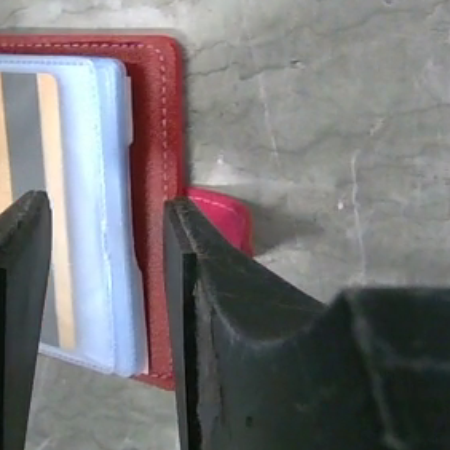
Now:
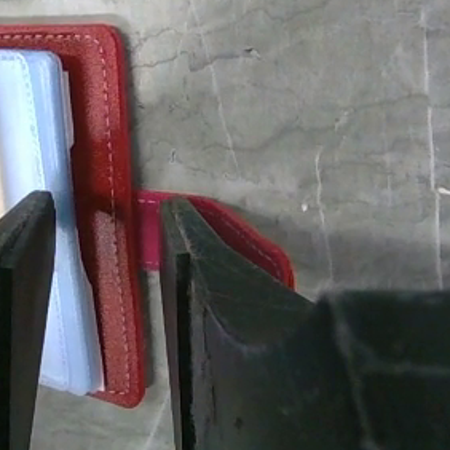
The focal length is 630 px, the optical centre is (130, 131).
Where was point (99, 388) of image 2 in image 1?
[144, 371]
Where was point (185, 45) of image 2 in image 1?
[237, 56]
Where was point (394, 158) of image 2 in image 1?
[424, 162]
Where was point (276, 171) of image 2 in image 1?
[316, 172]
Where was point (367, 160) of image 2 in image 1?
[399, 163]
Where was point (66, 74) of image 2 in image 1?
[129, 79]
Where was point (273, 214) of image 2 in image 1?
[311, 211]
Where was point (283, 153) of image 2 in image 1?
[322, 156]
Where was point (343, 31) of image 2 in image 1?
[380, 46]
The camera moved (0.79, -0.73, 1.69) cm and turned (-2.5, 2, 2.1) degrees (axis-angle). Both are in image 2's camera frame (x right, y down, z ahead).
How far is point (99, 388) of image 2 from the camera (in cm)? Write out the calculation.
In image 1: (144, 371)
Lens distortion: small
With the camera's turn undone = (144, 371) rotated by (2.5, -2, -2.1) degrees = (130, 340)
Disparity in y = 340 − 388 = -48 px
Pixels from centre = 340 − 131 = 209 px
Depth = (focal length × move down − pixels from centre × move ahead) / disparity = (630 × (-0.73) − 209 × 1.69) / (-48) = (-459.9 − 353.21) / (-48) = -813.11 / (-48) = 16.9 cm
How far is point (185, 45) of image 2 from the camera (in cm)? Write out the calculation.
In image 1: (237, 56)
Lens distortion: small
With the camera's turn undone = (237, 56) rotated by (2.5, -2, -2.1) degrees = (212, 25)
Disparity in x = 212 − 185 = 27 px
Pixels from centre = 212 − 130 = 82 px
Depth = (focal length × move right − pixels from centre × move ahead) / disparity = (630 × 0.79 − 82 × 1.69) / 27 = (497.7 − 138.58) / 27 = 359.12 / 27 = 13.3 cm
